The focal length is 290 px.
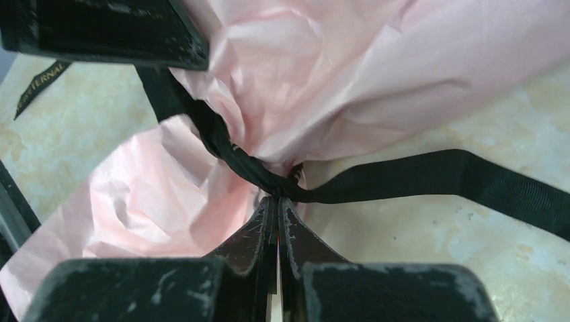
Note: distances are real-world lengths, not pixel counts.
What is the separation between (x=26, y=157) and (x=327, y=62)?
39.8cm

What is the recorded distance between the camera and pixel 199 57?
148mm

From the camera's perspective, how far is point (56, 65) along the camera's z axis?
35.5cm

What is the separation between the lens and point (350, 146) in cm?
18.6

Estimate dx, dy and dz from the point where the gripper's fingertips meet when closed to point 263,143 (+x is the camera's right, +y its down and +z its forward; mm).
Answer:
(-7, -30, 0)

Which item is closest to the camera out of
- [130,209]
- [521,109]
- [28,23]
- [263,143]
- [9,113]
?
[28,23]

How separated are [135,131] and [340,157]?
0.686ft

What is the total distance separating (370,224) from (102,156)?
0.273 m

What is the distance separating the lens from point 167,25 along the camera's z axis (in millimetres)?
139

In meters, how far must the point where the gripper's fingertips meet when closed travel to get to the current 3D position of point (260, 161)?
0.023

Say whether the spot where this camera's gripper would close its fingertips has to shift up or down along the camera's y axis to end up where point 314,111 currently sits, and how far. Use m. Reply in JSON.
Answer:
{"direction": "up", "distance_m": 0.045}

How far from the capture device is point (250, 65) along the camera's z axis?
151 mm

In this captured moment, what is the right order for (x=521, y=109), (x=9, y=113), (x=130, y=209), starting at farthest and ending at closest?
1. (x=9, y=113)
2. (x=130, y=209)
3. (x=521, y=109)

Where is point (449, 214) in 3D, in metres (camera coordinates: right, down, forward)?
(0.100, 0.031, 0.176)

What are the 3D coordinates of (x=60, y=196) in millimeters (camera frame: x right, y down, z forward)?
(-247, 37, 316)

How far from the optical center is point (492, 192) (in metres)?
0.168

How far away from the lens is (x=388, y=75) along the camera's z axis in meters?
0.130

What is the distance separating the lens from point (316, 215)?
0.676 ft

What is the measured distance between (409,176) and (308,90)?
89 millimetres

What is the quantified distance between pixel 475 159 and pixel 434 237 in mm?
53

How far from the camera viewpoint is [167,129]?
0.187 m

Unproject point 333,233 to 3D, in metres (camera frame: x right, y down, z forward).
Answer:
(0.033, 0.049, 0.200)

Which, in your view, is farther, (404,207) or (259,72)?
(404,207)

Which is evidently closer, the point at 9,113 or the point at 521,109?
the point at 521,109

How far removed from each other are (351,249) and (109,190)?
0.172m

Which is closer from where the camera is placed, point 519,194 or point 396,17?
point 396,17

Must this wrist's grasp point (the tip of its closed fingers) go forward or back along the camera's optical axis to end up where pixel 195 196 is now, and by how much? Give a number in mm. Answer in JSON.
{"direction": "forward", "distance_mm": 28}
